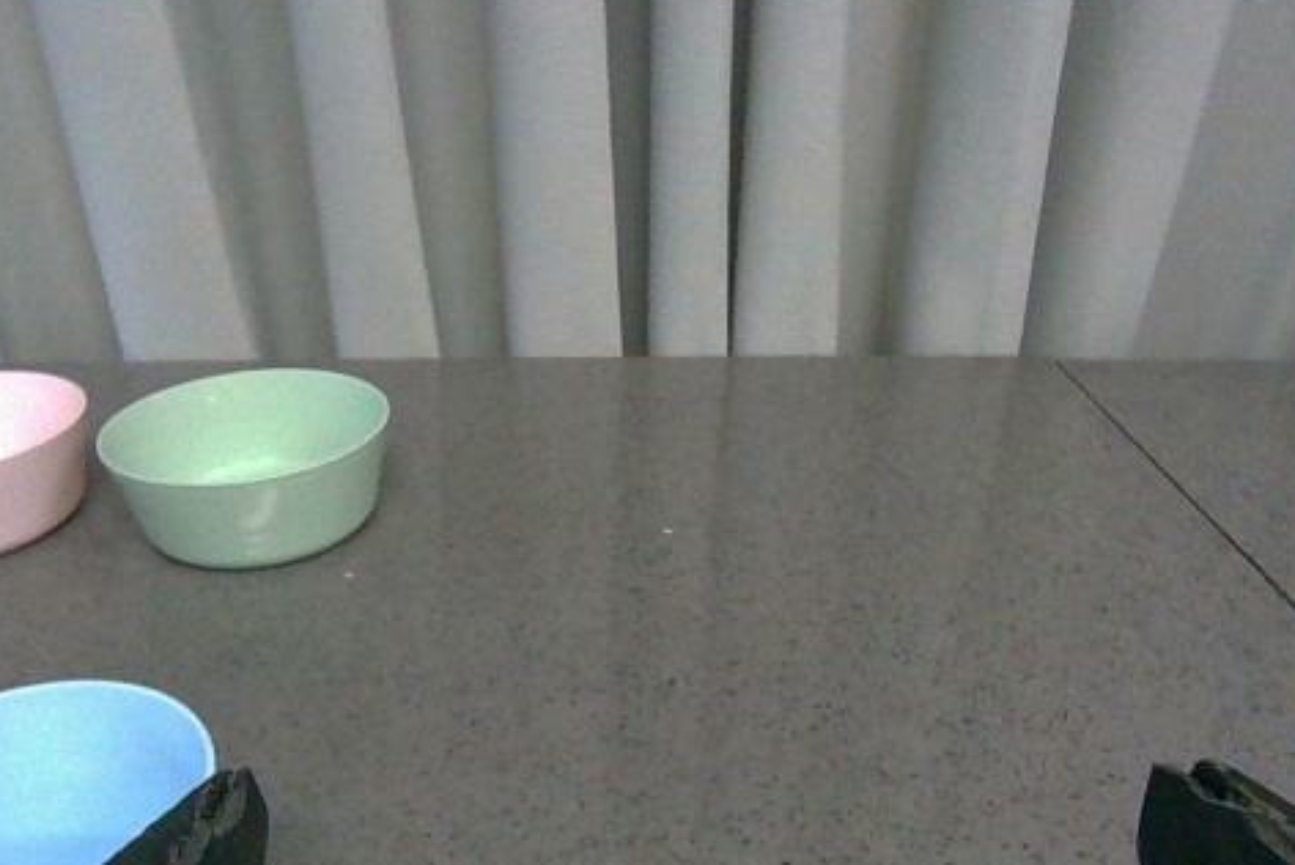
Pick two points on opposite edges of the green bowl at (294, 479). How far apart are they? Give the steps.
Physical span: about 10.1 cm
Edge pixels: (121, 487), (382, 450)
Span in the image = sqrt((382 - 121)^2 + (487 - 450)^2) = 264 px
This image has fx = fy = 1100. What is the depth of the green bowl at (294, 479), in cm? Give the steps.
Distance = focal length * physical span / span in the image = 1100 * 10.1 / 264 = 42.1 cm
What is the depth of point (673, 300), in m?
0.634
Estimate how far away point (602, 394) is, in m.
0.594
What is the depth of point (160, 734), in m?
0.240
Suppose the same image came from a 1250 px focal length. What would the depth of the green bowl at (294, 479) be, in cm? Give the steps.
Distance = focal length * physical span / span in the image = 1250 * 10.1 / 264 = 47.8 cm
